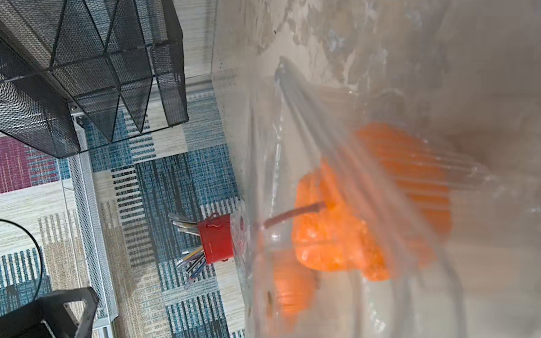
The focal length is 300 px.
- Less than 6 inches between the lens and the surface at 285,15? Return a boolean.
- False
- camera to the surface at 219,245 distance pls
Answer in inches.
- 24.9 inches
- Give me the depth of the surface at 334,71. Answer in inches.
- 8.7 inches
